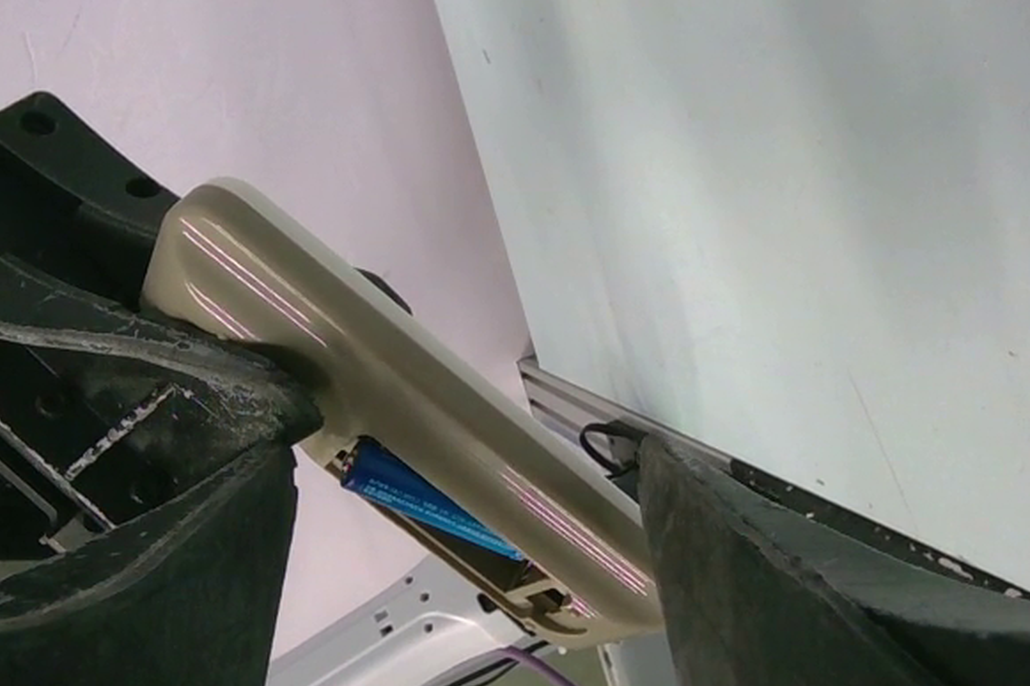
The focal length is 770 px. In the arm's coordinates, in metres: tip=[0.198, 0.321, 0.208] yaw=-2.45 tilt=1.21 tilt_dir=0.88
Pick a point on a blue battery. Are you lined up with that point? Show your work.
Blue battery: pixel (383, 481)
Spot straight below the gripper: (468, 452)
Offset right in the image ≈ -0.002 m
Offset up in the image ≈ -0.005 m
Image right, in the arm's axes = (cos(yaw), sin(yaw)) = (cos(-2.45), sin(-2.45)) = (-0.770, -0.638)
Image up, in the arm's axes = (-sin(yaw), cos(yaw)) = (0.638, -0.770)
Move = offset right × image right + offset up × image up = -0.002 × (-0.770, -0.638) + (-0.005) × (0.638, -0.770) = (-0.002, 0.005) m
Target = tip + move = (0.198, 0.321) + (-0.002, 0.005) = (0.196, 0.326) m
Length of the move = √((-0.002)² + 0.005²) = 0.005 m
Lined up (within 0.02 m)? 0.005 < 0.02, so yes
